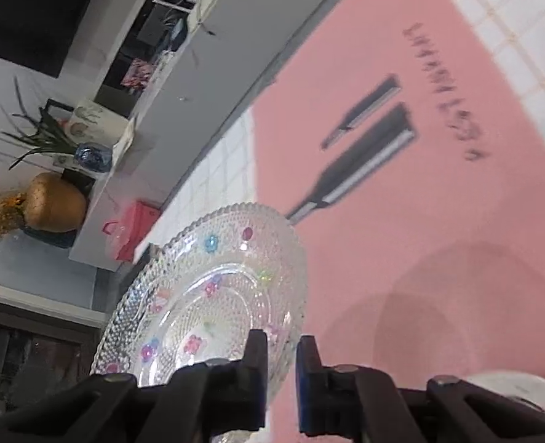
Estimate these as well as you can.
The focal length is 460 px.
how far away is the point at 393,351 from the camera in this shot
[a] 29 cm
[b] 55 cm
[a] 29 cm
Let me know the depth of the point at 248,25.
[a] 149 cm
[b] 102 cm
[a] 149 cm
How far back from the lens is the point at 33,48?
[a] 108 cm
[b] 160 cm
[b] 160 cm
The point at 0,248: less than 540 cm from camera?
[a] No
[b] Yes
[b] Yes
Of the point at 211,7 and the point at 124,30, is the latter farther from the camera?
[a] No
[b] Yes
[b] Yes
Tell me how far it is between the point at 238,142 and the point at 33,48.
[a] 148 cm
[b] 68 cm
[a] 148 cm
